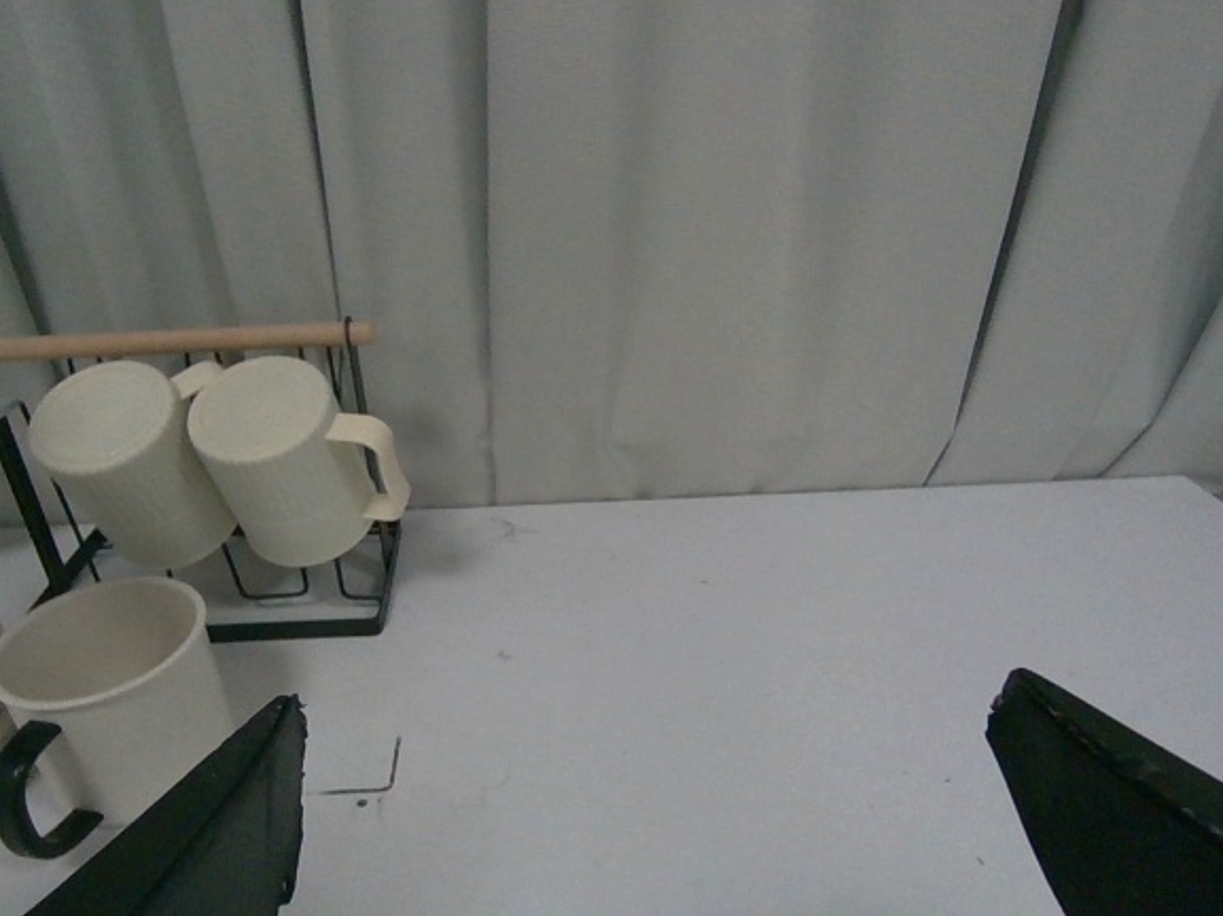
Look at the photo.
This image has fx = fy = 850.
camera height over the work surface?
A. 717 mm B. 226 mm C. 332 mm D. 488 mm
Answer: C
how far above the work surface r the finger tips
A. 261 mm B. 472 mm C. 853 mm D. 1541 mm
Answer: A
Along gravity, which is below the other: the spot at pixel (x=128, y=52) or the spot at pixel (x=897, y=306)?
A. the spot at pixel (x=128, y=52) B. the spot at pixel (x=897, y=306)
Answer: B
